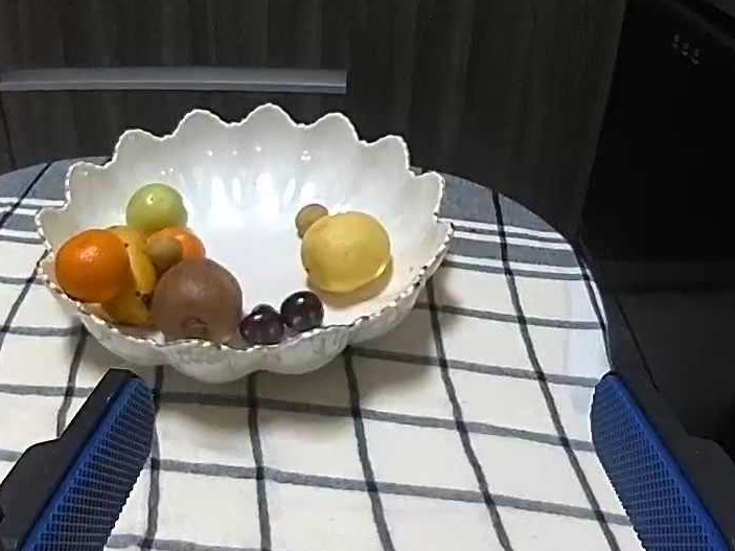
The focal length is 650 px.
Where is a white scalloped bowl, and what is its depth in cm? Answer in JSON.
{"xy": [246, 191], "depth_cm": 53.5}
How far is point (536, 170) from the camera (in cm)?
105.1
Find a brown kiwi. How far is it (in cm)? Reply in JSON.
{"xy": [198, 298], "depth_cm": 37.1}
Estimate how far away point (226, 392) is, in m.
0.38
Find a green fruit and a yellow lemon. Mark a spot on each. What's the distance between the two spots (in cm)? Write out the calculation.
Green fruit: pixel (155, 207), depth ≈ 45.7 cm
Yellow lemon: pixel (348, 255), depth ≈ 41.8 cm
Offset in the image plane ≈ 14.8 cm
Depth offset = 45.7 - 41.8 = 3.9 cm
Distance = √(offset in the image plane² + depth offset²) = √(14.8² + 3.9²) = 15.3 cm
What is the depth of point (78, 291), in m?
0.35
